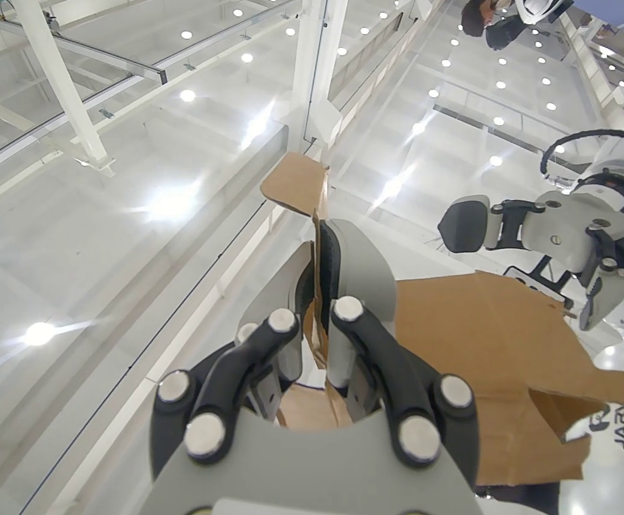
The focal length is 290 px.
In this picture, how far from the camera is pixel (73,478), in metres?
Approximately 2.99 metres.
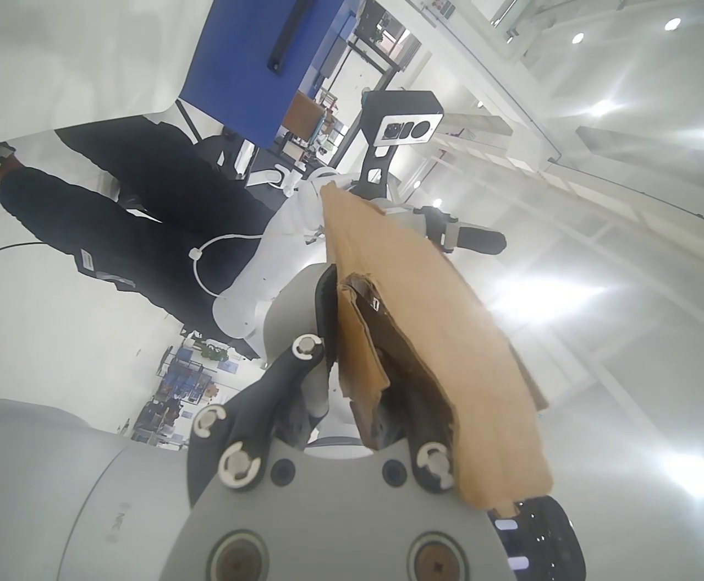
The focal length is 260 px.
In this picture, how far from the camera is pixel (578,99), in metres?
Approximately 4.05 metres.
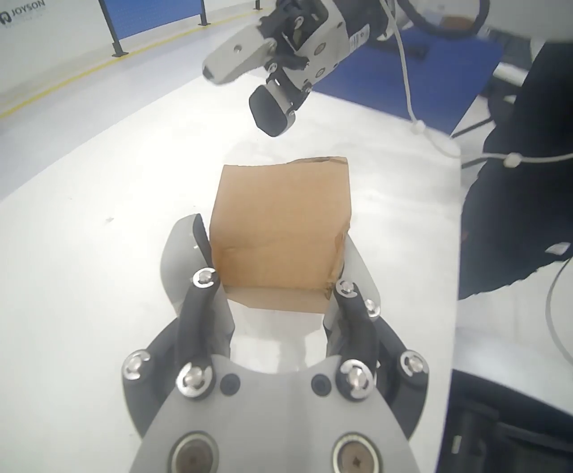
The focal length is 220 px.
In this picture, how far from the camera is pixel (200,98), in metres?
Approximately 0.44 metres.
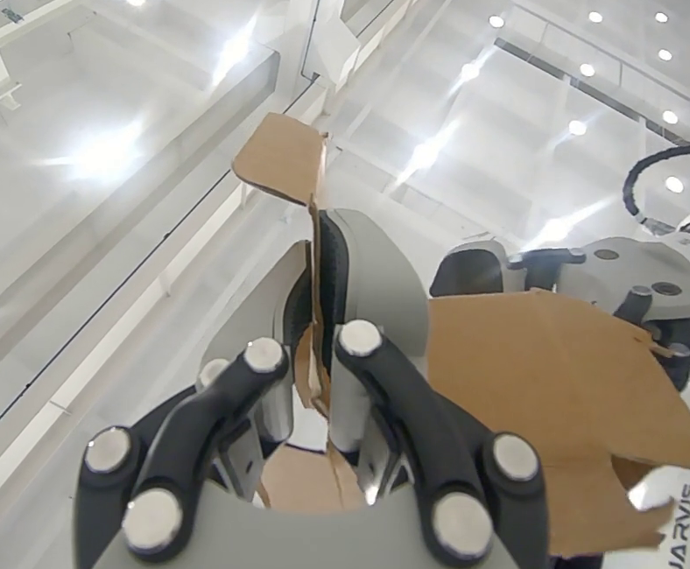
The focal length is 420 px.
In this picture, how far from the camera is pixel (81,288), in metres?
Approximately 3.80 metres.
